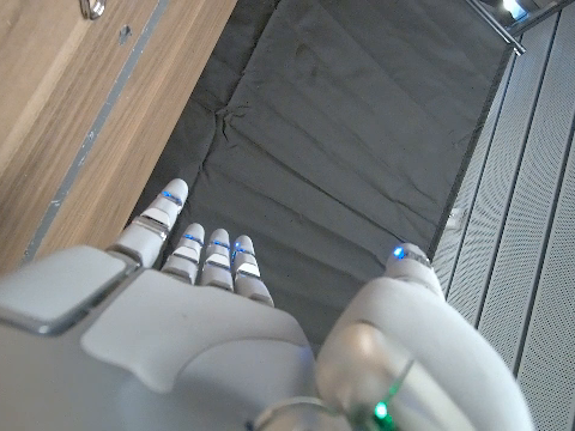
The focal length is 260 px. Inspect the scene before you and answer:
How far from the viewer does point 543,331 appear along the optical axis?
115.3 cm

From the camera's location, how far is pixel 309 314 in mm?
730

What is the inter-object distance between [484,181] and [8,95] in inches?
79.04

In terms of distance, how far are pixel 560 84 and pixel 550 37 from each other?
353 mm

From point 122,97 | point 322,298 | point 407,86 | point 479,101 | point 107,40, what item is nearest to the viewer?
point 107,40

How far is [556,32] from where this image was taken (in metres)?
1.625

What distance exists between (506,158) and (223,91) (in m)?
1.682

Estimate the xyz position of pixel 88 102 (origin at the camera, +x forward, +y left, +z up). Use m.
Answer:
(0.202, 0.159, 0.083)

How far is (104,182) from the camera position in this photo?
29.8 centimetres

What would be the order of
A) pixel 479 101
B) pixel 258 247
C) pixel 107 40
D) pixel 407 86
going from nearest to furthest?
pixel 107 40, pixel 258 247, pixel 407 86, pixel 479 101

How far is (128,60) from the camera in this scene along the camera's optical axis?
236 millimetres

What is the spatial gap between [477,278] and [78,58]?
1766 mm

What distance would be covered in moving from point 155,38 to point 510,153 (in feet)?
6.211

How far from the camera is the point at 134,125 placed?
0.312 meters

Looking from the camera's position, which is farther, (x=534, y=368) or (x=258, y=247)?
(x=534, y=368)

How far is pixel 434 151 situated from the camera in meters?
0.905

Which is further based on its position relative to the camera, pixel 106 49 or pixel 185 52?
pixel 185 52

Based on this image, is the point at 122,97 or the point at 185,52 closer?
the point at 122,97

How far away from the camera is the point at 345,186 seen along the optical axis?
77.6 centimetres

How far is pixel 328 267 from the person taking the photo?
753 mm

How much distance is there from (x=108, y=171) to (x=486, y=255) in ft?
5.686

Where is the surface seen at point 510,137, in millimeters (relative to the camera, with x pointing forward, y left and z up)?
(1614, -1257, 409)

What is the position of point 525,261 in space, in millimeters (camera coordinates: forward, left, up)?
(1306, -1090, -199)
